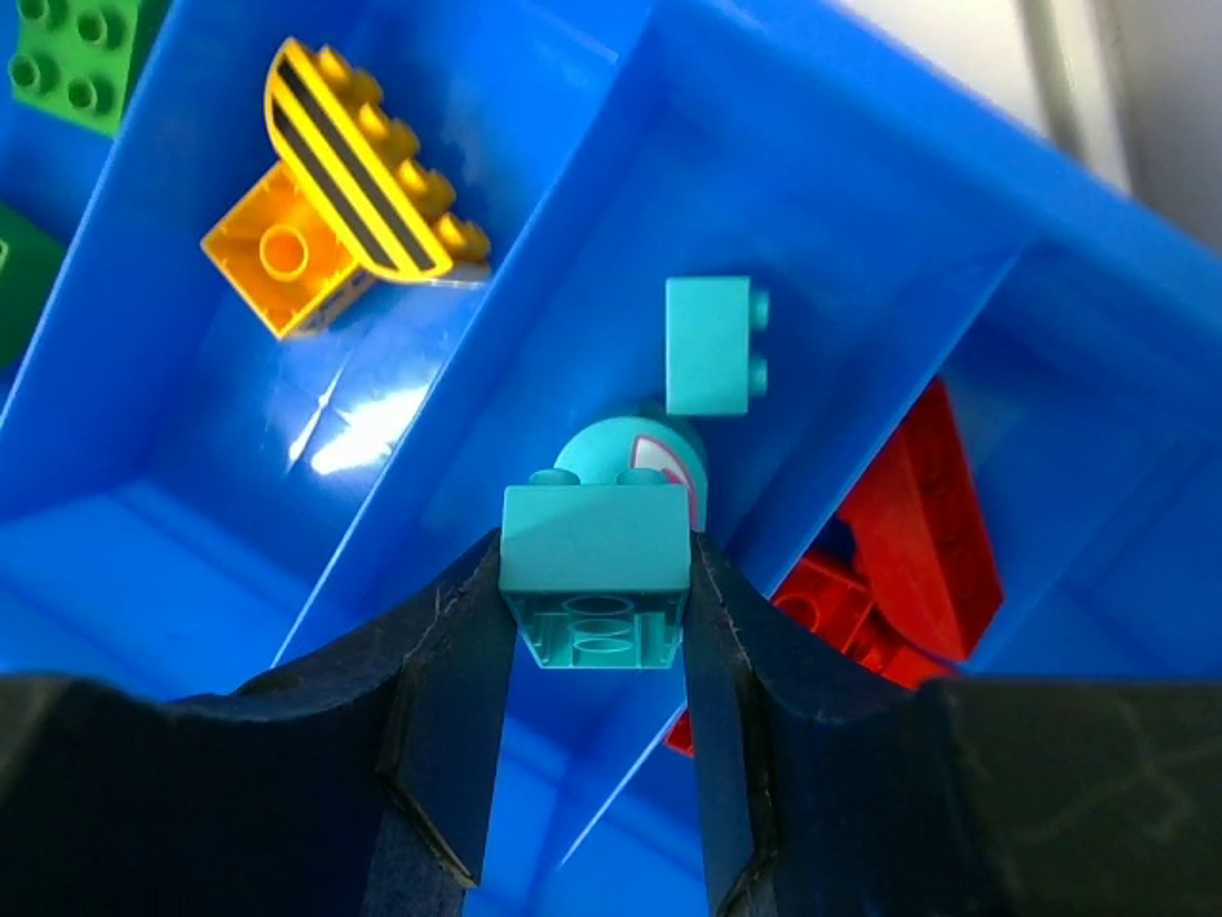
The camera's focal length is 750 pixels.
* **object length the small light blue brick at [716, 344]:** 3.1 centimetres
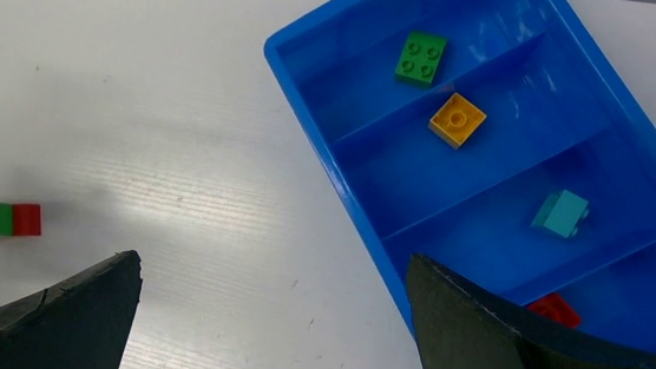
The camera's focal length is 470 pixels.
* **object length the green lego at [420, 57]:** 4.6 centimetres
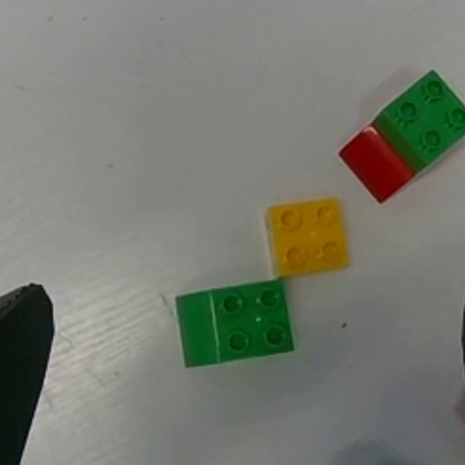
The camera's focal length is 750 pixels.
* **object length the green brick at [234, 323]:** 4.8 centimetres
